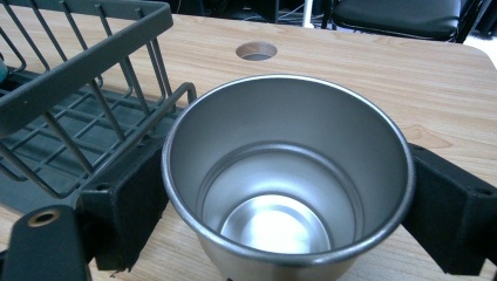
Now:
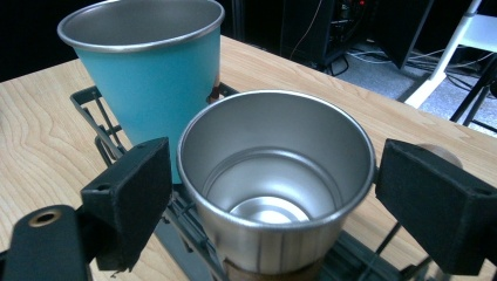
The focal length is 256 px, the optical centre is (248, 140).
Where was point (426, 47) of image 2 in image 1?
[290, 4]
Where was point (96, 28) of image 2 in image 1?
out of view
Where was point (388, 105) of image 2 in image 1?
[220, 23]
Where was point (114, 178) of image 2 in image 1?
on the gripper
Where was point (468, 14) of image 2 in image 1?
out of view
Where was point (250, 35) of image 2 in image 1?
hidden
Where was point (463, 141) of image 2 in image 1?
[279, 34]
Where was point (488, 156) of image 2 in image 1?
[295, 39]
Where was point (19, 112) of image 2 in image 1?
out of view
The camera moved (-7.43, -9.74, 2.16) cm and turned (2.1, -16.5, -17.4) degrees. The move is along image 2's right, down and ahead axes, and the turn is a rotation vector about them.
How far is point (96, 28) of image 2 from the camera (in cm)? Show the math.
Match in image 1: out of view, so can't triangulate
Depth by eye: about 14.9 cm
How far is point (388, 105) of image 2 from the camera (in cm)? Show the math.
Match in image 1: (220, 23)
Lens distortion: small
Corrected for the turn = (220, 23) rotated by (-2.1, 16.5, 17.4) degrees = (329, 39)
Disparity in y = 39 - 105 = -66 px
Pixels from centre = 39 - 140 = -101 px
Depth = (focal length * move down - pixels from centre * move ahead) / disparity = (256 * (-9.74) - (-101) * 2.16) / (-66) = (-2493.44 - (-218.16)) / (-66) = -2275.28 / (-66) = 34.5 cm
